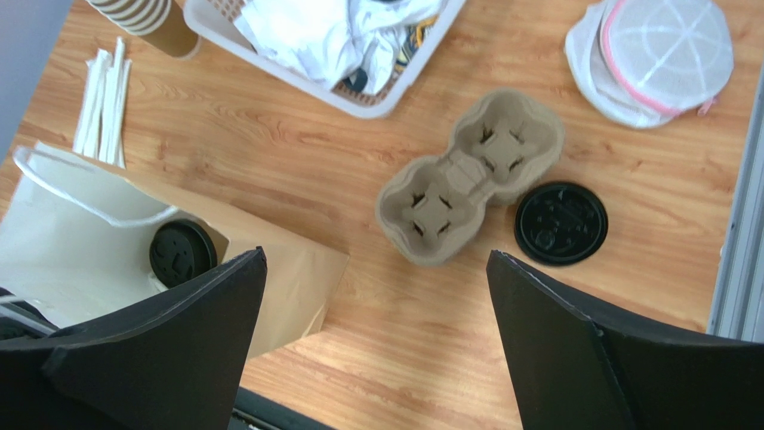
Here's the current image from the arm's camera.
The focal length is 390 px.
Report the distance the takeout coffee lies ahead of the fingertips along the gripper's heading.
16 cm
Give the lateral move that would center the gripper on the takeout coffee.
Left by 22 cm
